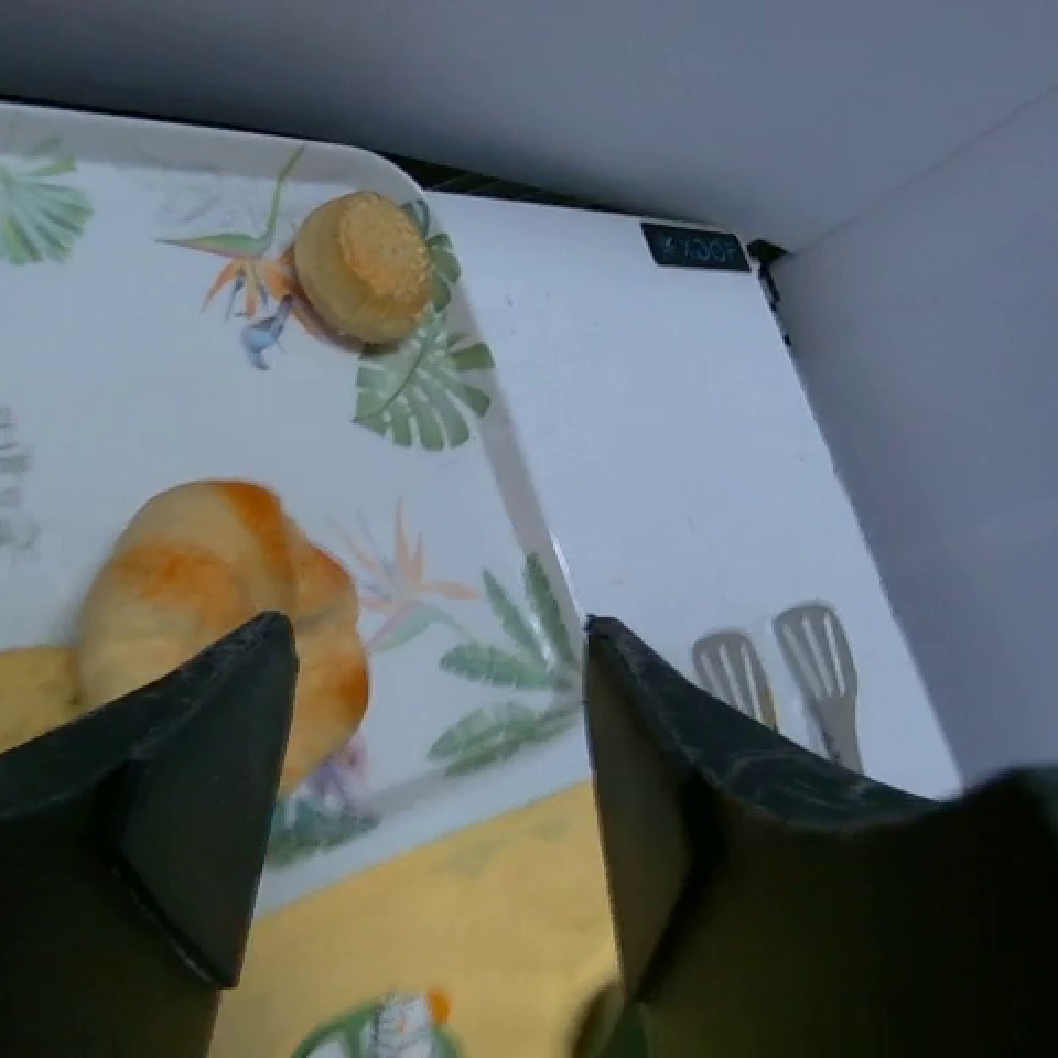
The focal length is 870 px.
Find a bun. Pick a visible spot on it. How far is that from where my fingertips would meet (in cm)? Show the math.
Where the fingertips would meet: pixel (435, 634), depth ≈ 14.9 cm
Bun: pixel (362, 267), depth ≈ 37.1 cm
Ahead = object depth - fingertip depth = 37.1 - 14.9 = 22.2 cm
Right of the fingertips ≈ -3.9 cm
Down from the fingertips ≈ -13.2 cm
Total distance = sqrt(ahead^2 + right^2 + down^2) = sqrt(22.2^2 + (-3.9)^2 + (-13.2)^2) = 26.1 cm
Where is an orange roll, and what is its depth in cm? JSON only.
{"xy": [219, 591], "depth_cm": 27.1}
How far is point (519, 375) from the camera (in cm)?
46.8
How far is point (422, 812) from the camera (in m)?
0.355
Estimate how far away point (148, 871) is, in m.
0.081
